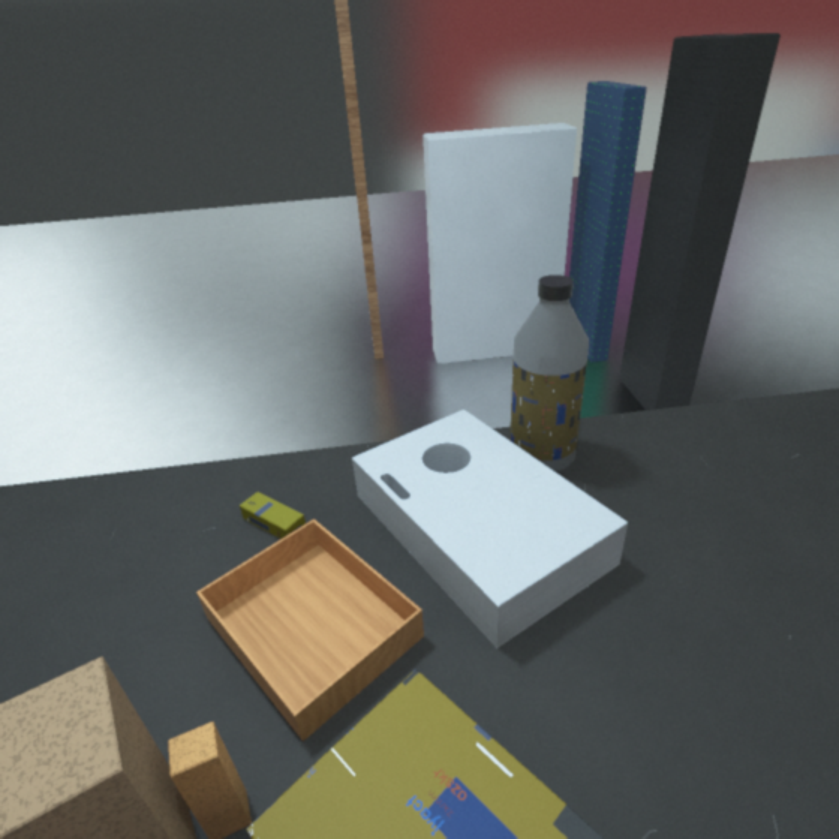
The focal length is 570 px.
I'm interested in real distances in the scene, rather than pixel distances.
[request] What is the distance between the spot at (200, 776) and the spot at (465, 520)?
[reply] ~0.247m
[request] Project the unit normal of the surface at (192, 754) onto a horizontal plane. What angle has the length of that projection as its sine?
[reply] ~0 degrees
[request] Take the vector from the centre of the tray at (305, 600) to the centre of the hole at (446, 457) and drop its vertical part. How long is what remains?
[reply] ~0.181m
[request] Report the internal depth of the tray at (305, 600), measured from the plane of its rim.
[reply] ~0.029m
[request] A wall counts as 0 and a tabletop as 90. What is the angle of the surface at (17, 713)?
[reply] ~90 degrees
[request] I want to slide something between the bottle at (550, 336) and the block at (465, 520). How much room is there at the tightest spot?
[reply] ~0.024m
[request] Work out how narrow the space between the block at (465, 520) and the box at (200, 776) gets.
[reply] ~0.185m
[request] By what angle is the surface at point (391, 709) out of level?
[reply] ~0 degrees
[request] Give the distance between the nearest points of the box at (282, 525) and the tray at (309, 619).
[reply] ~0.020m
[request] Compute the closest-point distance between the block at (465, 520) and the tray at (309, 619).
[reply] ~0.037m
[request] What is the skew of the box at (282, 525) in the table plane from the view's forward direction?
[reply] ~53 degrees
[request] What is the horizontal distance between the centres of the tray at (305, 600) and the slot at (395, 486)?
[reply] ~0.124m
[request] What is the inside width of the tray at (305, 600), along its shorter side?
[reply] ~0.105m
